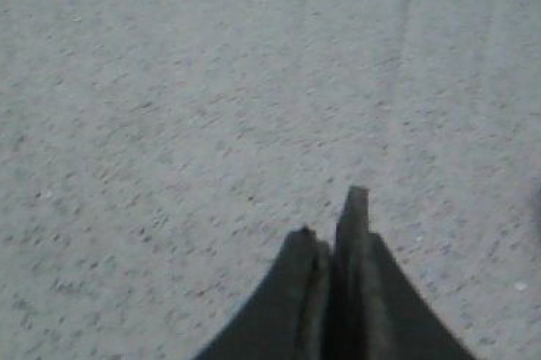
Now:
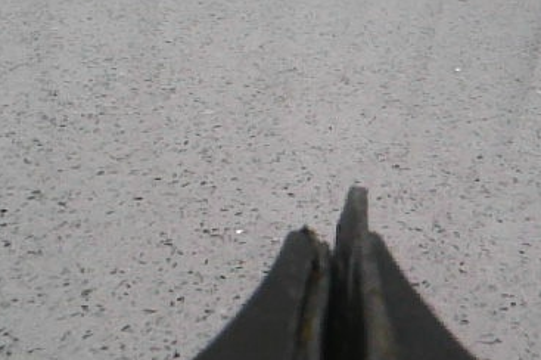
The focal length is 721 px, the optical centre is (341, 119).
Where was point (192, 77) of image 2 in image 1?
[43, 123]
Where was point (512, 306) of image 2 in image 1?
hidden
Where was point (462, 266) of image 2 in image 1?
hidden
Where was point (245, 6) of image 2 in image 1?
[98, 37]
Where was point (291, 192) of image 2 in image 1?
[148, 238]
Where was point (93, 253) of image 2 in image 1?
out of view
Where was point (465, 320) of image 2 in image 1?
hidden
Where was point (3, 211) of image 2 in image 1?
out of view
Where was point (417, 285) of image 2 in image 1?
hidden
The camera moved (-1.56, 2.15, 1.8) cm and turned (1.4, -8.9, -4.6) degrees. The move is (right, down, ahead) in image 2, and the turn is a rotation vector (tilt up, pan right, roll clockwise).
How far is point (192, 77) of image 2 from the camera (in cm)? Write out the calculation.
In image 1: (43, 123)
Lens distortion: small
With the camera's turn undone = (43, 123) rotated by (-1.4, 8.9, 4.6) degrees = (167, 122)
Parallax in y = 122 - 77 = 45 px
Pixels from centre = 122 - 119 = 3 px
Depth = (focal length * move down - pixels from centre * move ahead) / parallax = (721 * 2.15 - 3 * 1.8) / 45 = (1550.15 - 5.4) / 45 = 1544.75 / 45 = 34.3 cm
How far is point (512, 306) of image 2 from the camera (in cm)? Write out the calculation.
In image 1: hidden, so can't triangulate
Depth by eye: about 22.7 cm
